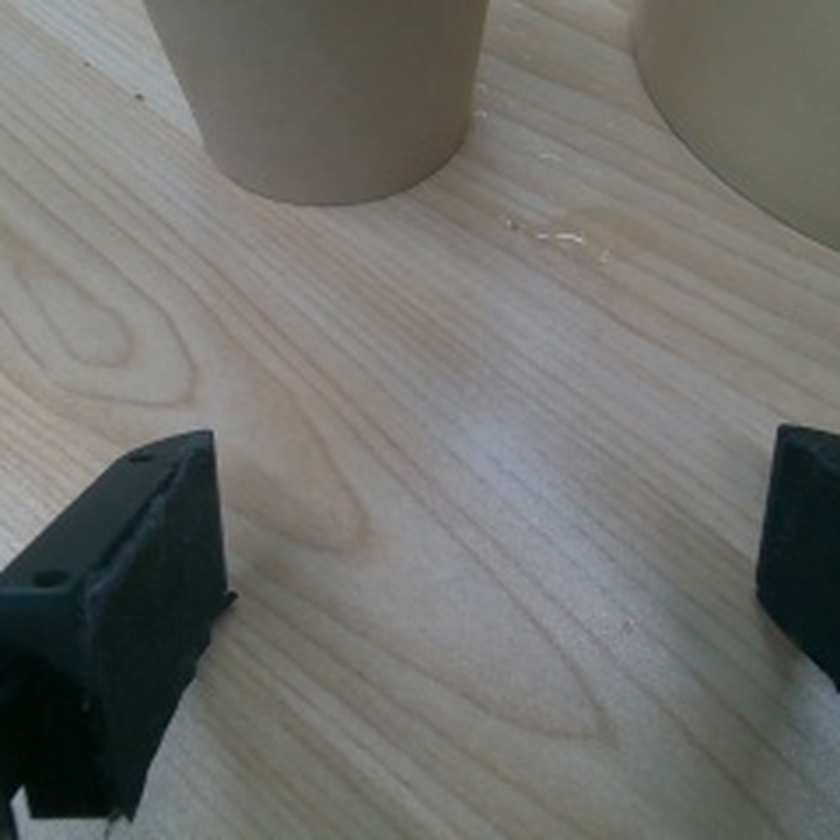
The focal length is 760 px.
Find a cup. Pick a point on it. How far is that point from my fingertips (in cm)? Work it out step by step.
Where the fingertips would meet: pixel (485, 464), depth ≈ 11.2 cm
Cup: pixel (327, 82), depth ≈ 11.5 cm
Forward = object depth - fingertip depth = 11.5 - 11.2 = 0.3 cm
Right of the fingertips ≈ -2.4 cm
Down from the fingertips ≈ -5.8 cm
Distance = sqrt(forward^2 + right^2 + down^2) = sqrt(0.3^2 + (-2.4)^2 + (-5.8)^2) = 6.3 cm
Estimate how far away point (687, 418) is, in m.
0.117
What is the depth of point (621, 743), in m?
0.093
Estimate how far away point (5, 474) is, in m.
0.112
